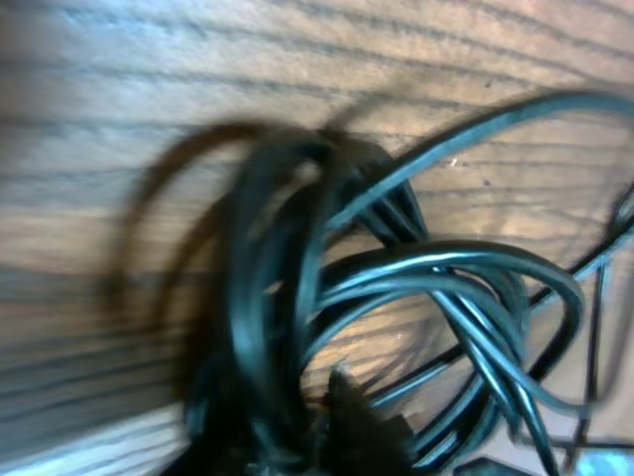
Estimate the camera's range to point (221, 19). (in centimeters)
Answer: 6.1
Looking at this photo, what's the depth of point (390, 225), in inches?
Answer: 3.8
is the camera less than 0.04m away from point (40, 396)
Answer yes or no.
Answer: no
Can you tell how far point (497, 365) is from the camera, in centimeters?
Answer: 12.4
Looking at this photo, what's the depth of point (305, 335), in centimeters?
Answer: 8.3
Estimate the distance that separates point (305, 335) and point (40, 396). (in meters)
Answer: 0.046
